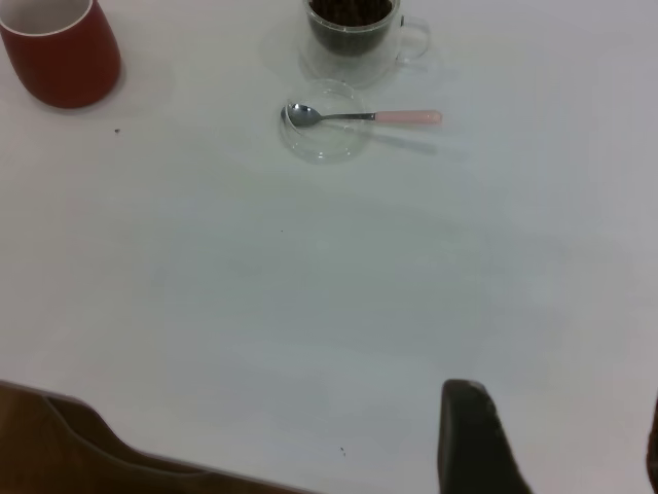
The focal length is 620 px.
(1) checking depth order, pixel (348, 443) or the spoon seen at (365, 115) nearer the camera?
Solution: pixel (348, 443)
(2) In this image, which is closer: pixel (647, 150) or pixel (640, 351)?
Solution: pixel (640, 351)
(3) What's the camera's distance to pixel (381, 67)? (in millimeters)
Solution: 619
(4) What distance separates pixel (453, 102) from the camera? (in millimeters)
Solution: 607
(5) Say the depth of pixel (177, 296). (in millimeters)
Solution: 503
(6) Tell me the distance from the camera to pixel (396, 178). (in millimeters)
Solution: 563
(7) Measure pixel (177, 296) to the spoon seen at (365, 115), straight line. (in millimeters)
Solution: 246
